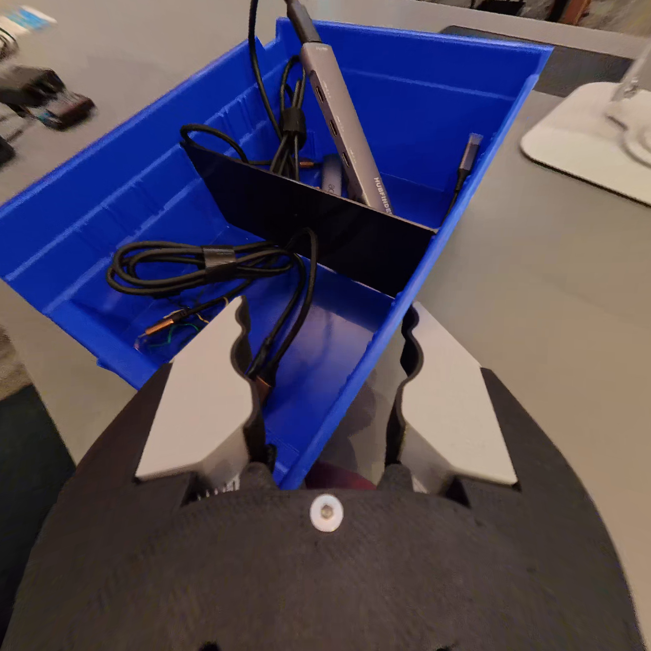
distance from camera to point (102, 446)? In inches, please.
2.5in
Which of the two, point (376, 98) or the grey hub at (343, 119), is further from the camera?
Point (376, 98)
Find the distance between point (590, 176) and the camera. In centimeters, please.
24.9cm
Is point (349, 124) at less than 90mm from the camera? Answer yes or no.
No
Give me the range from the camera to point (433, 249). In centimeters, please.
11.2cm
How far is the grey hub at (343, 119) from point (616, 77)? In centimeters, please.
39.7cm
